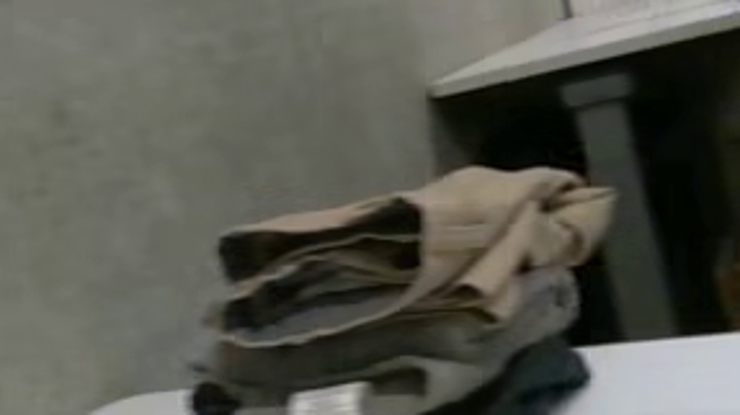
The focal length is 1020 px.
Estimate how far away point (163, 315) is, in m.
1.06
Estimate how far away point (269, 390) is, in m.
0.65
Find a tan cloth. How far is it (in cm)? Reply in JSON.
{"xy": [449, 243], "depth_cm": 57.7}
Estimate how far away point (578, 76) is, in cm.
168.2
